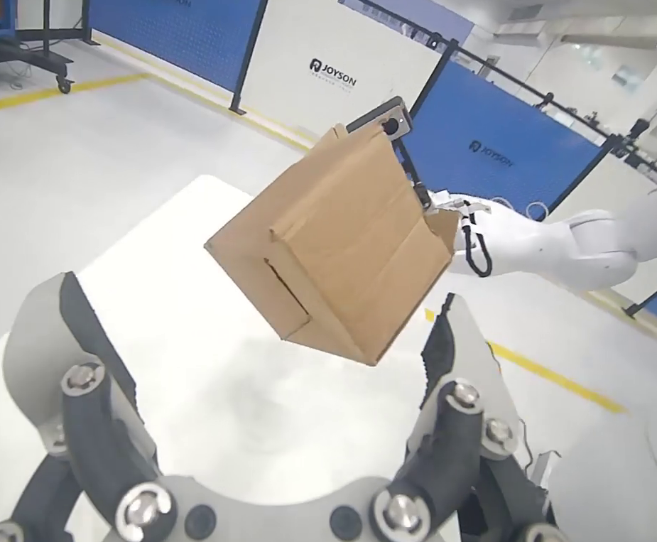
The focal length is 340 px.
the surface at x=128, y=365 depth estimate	0.364 meters
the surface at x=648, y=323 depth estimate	3.671 meters
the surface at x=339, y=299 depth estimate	0.139 meters
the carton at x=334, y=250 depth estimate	0.138 meters
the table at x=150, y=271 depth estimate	0.483 meters
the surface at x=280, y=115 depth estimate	3.096 meters
